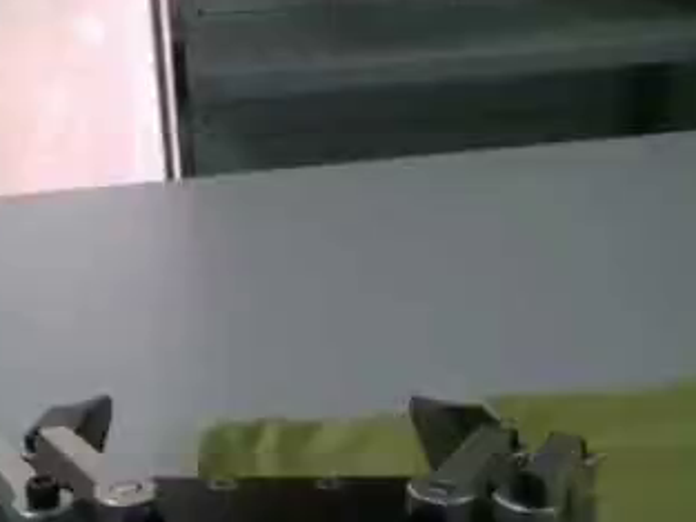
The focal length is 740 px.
Give the depth of the surface at <619, 456> relative to the camera. Answer in millimeters.
Answer:
269 mm
For this image, determine the depth of the surface at <657, 316>. Answer in millimeters.
Answer:
352 mm
What's farther from the viewpoint: the surface at <405, 323> or the surface at <672, 67>?
Answer:
the surface at <672, 67>
In this picture, how far from the camera is the surface at <261, 465>, in millimeters?
Answer:
253 mm
Camera distance of the surface at <652, 83>, in millimeters?
Answer:
1524 mm
